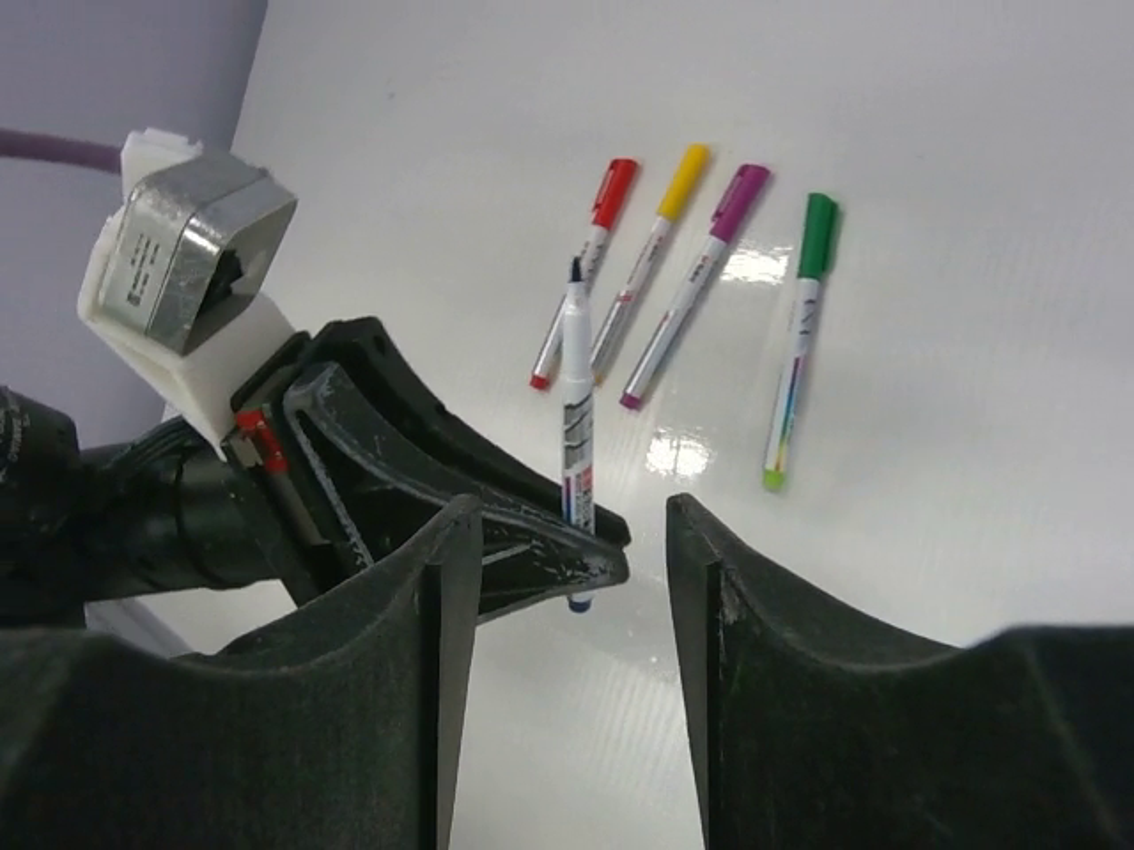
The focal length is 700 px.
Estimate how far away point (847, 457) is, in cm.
31.4
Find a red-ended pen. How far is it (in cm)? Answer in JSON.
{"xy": [621, 172], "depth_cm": 39.6}
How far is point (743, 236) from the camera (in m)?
0.357
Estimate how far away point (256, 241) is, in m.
0.182
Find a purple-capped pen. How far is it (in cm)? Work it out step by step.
Location: (750, 177)
Edge pixels: (624, 406), (756, 167)
Span in pixels = √((756 − 624)² + (406 − 167)²) = 273 px
Real span ≈ 13.9 cm
Depth = focal length × real span ÷ span in pixels = 700 × 13.9 ÷ 273 = 35.6 cm
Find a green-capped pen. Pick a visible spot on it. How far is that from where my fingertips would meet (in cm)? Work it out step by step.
Where the fingertips would meet: pixel (573, 508), depth ≈ 15.0 cm
Green-capped pen: pixel (821, 220), depth ≈ 32.7 cm
Ahead = object depth − fingertip depth = 32.7 − 15.0 = 17.7 cm
Right of the fingertips ≈ 11.6 cm
Down from the fingertips ≈ -11.7 cm
Total distance = √(ahead² + right² + down²) = √(17.7² + 11.6² + (-11.7)²) = 24.2 cm
